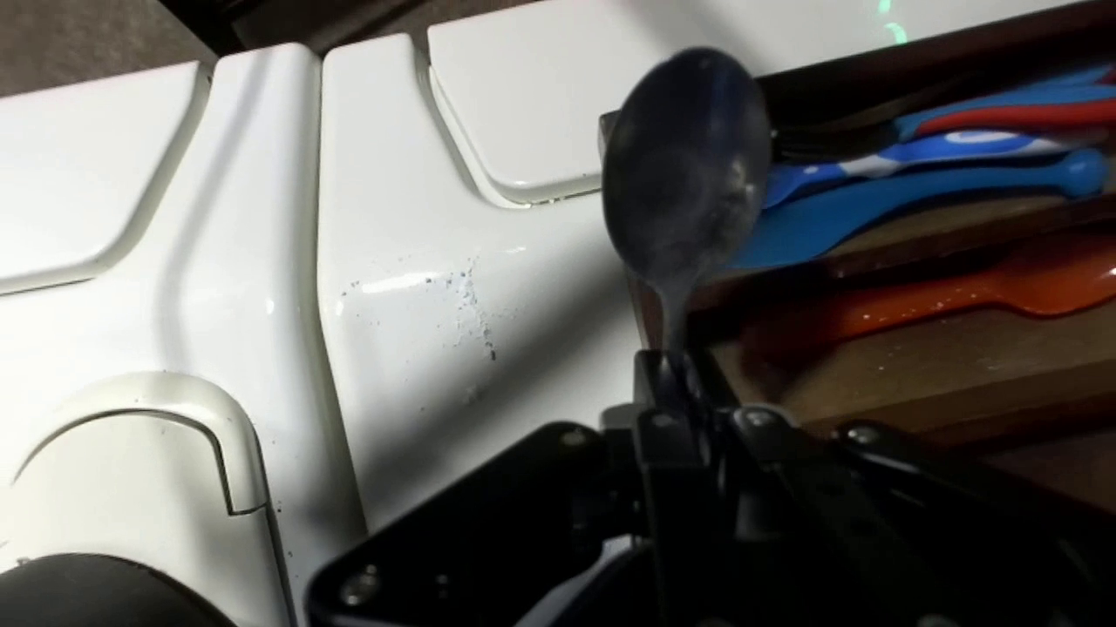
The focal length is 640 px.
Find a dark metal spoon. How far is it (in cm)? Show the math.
Pixel: (687, 149)
Edges: (639, 276), (733, 59)
Size in the image = √((733 − 639)² + (276 − 59)²) = 236 px
Actual size ≈ 5.2 cm
Depth = focal length × actual size ÷ size in the image = 640 × 5.2 ÷ 236 = 14.1 cm
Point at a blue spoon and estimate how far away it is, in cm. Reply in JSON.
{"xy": [804, 227], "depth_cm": 26.3}
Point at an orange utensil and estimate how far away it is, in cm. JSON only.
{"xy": [1051, 279], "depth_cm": 26.3}
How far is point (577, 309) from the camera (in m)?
0.283
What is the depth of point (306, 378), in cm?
28.6
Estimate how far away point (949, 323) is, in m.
0.273
